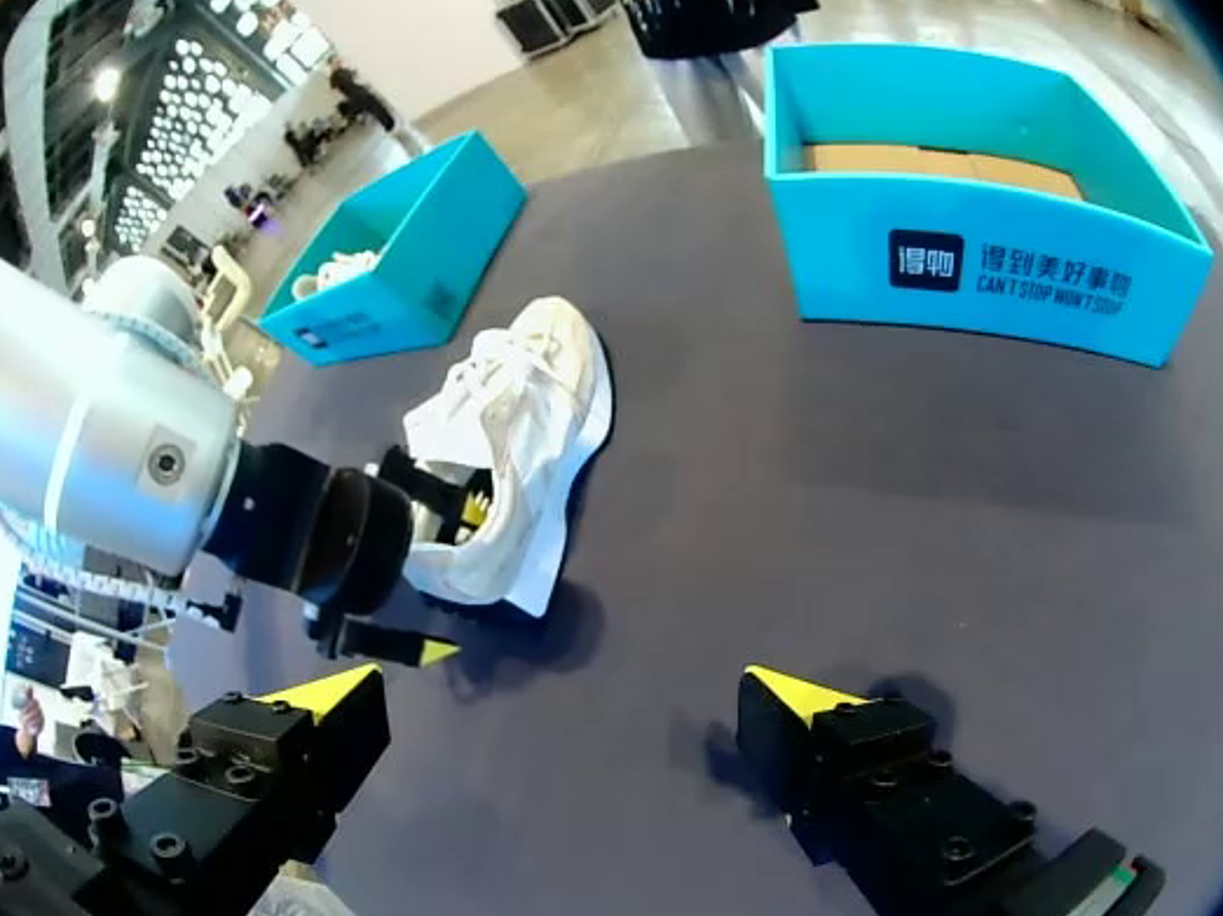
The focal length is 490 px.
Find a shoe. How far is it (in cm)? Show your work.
Location: (523, 411)
Edges: (405, 414), (577, 476)
Size in the image = sqrt((577 - 405)^2 + (476 - 414)^2) = 183 px
Actual size: about 13.8 cm
Depth = focal length * actual size / size in the image = 490 * 13.8 / 183 = 37.0 cm
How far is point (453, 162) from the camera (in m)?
0.524
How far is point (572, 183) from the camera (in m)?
0.609
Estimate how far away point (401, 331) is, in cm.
57.4
